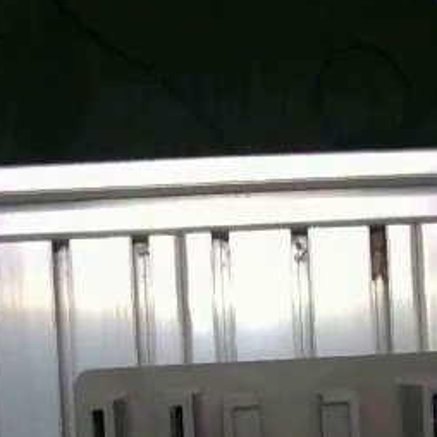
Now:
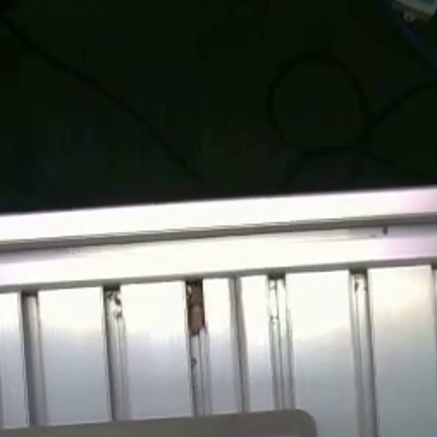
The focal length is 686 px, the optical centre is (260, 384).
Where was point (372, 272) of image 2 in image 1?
out of view
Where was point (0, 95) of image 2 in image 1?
[50, 75]
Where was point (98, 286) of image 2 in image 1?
[287, 229]
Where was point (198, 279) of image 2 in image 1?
[382, 225]
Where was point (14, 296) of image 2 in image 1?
[205, 237]
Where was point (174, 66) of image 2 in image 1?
[224, 51]
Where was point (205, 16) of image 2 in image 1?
[255, 2]
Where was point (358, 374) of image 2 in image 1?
out of view
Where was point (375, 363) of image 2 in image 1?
out of view
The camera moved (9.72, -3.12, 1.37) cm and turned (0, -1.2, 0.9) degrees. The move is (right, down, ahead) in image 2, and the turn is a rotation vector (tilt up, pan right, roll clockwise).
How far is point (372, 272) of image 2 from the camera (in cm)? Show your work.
In image 1: out of view, so can't triangulate
Depth by eye ≈ 33.3 cm
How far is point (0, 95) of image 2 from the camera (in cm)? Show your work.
In image 1: (50, 75)
Lens distortion: small
With the camera's turn undone = (50, 75) rotated by (0, 1.2, -0.9) degrees = (61, 80)
Parallax in x = 61 - 0 = 61 px
Pixels from centre = 61 - 260 = -199 px
Depth = (focal length × move right - pixels from centre × move ahead) / parallax = (686 × 9.72 - (-199) × 1.37) / 61 = (6667.92 - (-272.63)) / 61 = 6940.55 / 61 = 113.8 cm
